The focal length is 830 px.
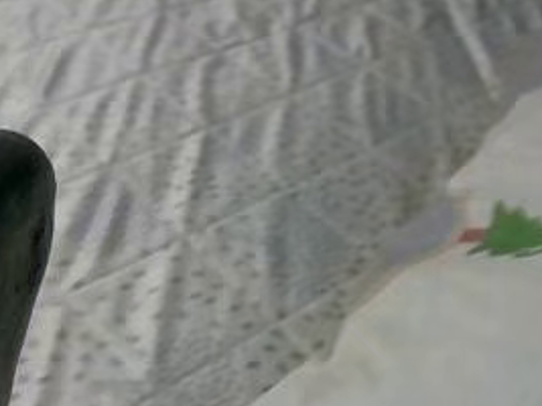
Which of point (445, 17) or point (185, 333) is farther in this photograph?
point (445, 17)

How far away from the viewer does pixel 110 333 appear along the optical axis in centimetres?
54.1

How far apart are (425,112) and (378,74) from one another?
2.80 inches

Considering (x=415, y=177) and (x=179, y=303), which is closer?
(x=179, y=303)

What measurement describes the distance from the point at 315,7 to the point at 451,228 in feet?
1.565

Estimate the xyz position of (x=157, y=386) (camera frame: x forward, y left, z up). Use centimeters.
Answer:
(51.6, 6.9, -11.2)

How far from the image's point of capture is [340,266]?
606 millimetres

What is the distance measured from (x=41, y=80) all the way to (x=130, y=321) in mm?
295

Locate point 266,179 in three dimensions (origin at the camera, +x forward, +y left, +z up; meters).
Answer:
(0.671, 0.003, 0.019)

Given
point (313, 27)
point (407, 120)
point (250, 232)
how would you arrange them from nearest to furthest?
1. point (250, 232)
2. point (407, 120)
3. point (313, 27)

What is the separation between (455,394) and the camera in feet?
1.263

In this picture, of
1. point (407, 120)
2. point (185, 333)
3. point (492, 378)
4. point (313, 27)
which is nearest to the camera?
point (492, 378)

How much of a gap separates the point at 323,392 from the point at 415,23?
1.826 ft

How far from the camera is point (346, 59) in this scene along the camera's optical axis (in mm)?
819

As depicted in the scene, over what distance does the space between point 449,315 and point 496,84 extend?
0.452 meters

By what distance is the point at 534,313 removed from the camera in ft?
1.311

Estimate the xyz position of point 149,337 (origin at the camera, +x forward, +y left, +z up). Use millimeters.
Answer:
(543, 78, -87)

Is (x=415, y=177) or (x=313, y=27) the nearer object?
(x=415, y=177)

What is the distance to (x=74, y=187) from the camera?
0.641 metres

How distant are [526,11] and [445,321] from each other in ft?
2.020

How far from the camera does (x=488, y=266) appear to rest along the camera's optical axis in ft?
1.420

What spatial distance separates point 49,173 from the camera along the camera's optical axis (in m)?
0.105

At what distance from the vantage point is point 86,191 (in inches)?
25.22
